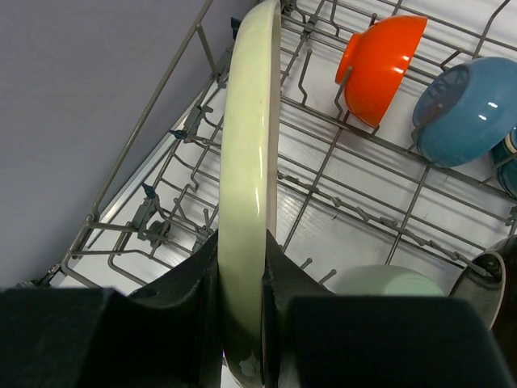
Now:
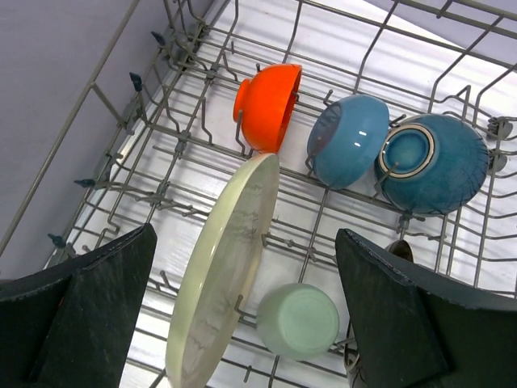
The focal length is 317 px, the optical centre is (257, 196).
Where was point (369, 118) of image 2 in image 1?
[505, 87]
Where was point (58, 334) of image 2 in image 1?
on the gripper
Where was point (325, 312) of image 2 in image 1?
hidden
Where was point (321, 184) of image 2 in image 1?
[423, 161]
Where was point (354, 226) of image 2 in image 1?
[452, 212]
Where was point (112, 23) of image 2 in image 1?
out of view
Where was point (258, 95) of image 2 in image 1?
[370, 51]
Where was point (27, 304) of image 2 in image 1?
on the gripper
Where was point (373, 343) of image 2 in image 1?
on the gripper
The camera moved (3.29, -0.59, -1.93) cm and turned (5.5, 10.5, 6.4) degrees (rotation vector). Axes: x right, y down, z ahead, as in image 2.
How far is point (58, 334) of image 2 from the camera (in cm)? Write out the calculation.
In image 1: it moves with the camera, so can't triangulate
Estimated depth ≈ 7.9 cm
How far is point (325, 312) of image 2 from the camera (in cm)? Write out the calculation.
In image 1: hidden, so can't triangulate
Estimated depth ≈ 26.6 cm
